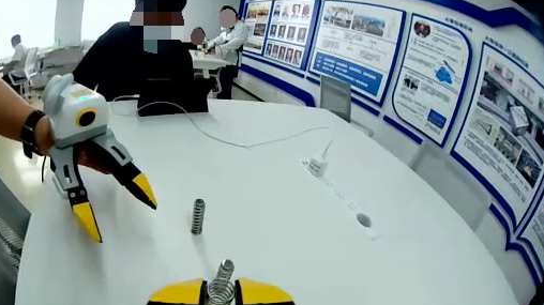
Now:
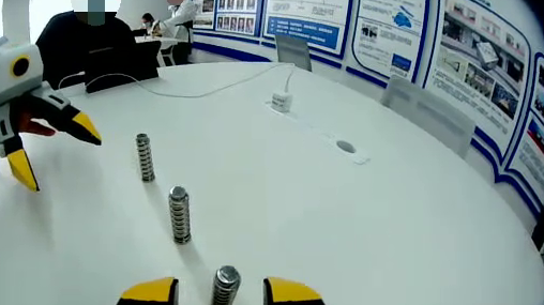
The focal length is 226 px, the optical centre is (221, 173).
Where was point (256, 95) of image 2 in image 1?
[295, 154]
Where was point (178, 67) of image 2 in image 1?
[227, 103]
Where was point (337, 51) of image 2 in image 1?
[378, 99]
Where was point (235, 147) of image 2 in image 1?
[270, 212]
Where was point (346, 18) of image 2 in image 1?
[390, 66]
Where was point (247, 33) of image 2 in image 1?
[294, 65]
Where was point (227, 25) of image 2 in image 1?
[276, 53]
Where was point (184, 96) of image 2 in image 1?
[231, 144]
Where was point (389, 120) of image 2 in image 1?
[412, 188]
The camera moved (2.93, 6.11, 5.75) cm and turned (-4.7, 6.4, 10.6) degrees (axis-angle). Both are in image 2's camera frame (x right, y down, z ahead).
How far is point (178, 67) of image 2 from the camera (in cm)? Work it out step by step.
Same point in image 1: (227, 103)
Lens distortion: too large to triangulate
Depth ~ 76.2 cm
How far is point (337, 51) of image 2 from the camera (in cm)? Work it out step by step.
Same point in image 1: (378, 99)
Lens distortion: too large to triangulate
Depth ~ 173.7 cm
